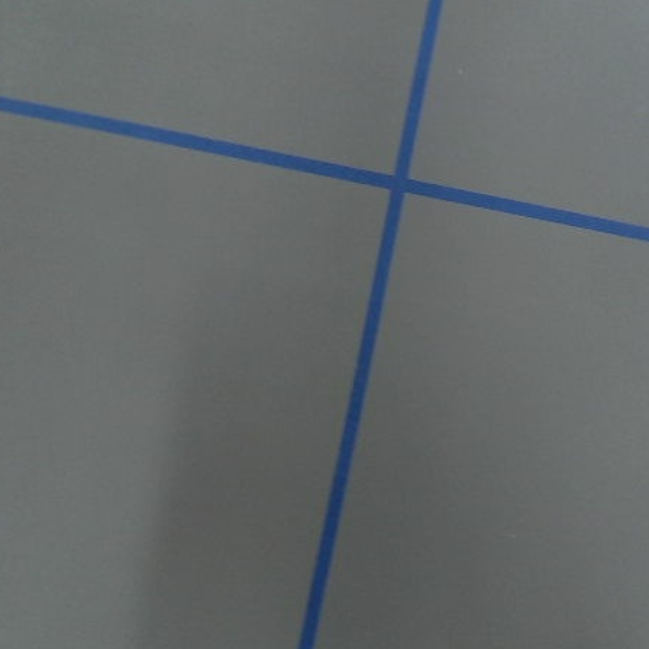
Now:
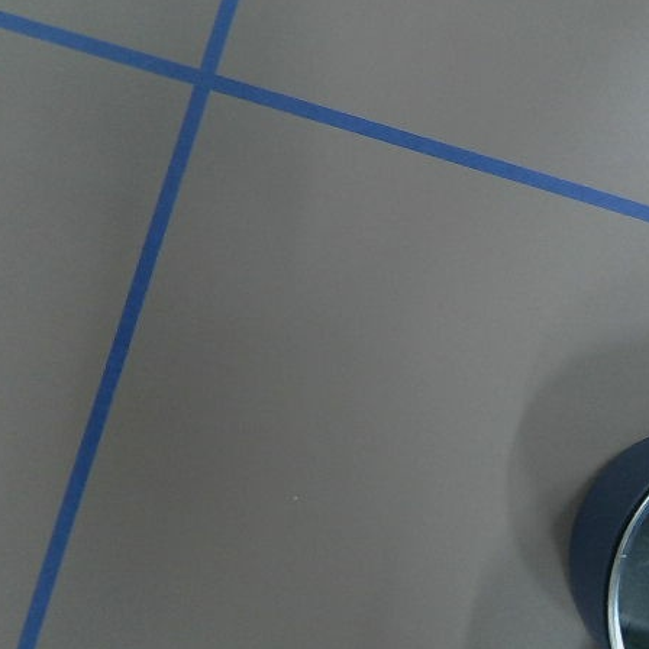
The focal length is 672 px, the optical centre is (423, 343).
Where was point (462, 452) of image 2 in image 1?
[648, 482]
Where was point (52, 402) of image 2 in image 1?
[300, 475]
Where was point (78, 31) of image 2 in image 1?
[288, 152]
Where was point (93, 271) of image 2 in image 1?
[323, 359]
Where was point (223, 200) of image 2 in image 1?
[426, 287]
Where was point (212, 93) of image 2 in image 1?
[406, 195]
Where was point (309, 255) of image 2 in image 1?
[502, 327]
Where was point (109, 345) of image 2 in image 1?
[343, 421]
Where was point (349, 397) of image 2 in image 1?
[549, 445]
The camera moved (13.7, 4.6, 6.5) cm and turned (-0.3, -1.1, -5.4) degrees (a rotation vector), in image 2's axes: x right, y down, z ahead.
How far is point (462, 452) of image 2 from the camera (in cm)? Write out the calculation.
In image 1: (648, 482)
Lens distortion: small
With the camera's turn undone = (648, 482) rotated by (0.3, 1.1, 5.4) degrees = (648, 500)
Parallax in x = 648 - 462 = 186 px
Pixels from centre = 648 - 423 = 225 px
Depth = (focal length * move right - pixels from centre * move ahead) / parallax = (672 * 13.7 - 225 * 6.5) / 186 = (9206.4 - 1462.5) / 186 = 7743.9 / 186 = 41.6 cm
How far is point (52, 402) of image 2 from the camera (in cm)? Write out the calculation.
In image 1: (300, 475)
Lens distortion: small
With the camera's turn undone = (300, 475) rotated by (0.3, 1.1, 5.4) degrees = (302, 459)
Parallax in x = 302 - 52 = 250 px
Pixels from centre = 302 - 423 = -121 px
Depth = (focal length * move right - pixels from centre * move ahead) / parallax = (672 * 13.7 - (-121) * 6.5) / 250 = (9206.4 - (-786.5)) / 250 = 9992.9 / 250 = 40.0 cm
